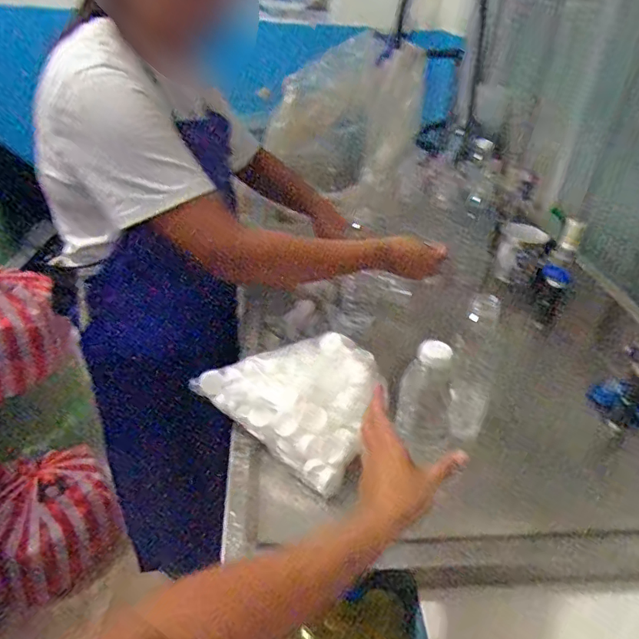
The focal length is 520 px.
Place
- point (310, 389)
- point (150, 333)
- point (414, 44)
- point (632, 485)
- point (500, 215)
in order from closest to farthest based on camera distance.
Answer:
point (310, 389)
point (632, 485)
point (150, 333)
point (500, 215)
point (414, 44)

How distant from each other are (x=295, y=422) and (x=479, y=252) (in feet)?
1.92

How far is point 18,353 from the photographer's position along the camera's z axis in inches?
50.24

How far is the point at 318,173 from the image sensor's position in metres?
1.39

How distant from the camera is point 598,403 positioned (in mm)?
753

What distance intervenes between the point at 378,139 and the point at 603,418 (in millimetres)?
896

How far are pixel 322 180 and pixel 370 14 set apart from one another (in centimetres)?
64.6

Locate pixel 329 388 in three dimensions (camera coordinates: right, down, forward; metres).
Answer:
(0.012, 0.085, 0.643)

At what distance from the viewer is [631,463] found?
708mm

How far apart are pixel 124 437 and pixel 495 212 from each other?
2.613 feet

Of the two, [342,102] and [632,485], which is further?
[342,102]

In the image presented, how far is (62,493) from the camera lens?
1.29m

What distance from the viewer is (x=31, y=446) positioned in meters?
1.33

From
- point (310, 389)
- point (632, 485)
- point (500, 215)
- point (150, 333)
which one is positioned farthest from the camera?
point (500, 215)

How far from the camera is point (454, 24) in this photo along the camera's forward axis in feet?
5.12

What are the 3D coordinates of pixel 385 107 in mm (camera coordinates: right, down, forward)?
(167, -533, 1304)

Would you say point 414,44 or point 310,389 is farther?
point 414,44

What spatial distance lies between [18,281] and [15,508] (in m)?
0.54

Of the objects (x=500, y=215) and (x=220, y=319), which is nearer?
(x=220, y=319)

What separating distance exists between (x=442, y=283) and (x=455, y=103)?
1.859 feet

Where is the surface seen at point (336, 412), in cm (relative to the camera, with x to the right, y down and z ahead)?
(2.0, 11.5, 63.8)

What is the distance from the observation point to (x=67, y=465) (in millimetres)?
1349

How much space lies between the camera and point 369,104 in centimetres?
130.5
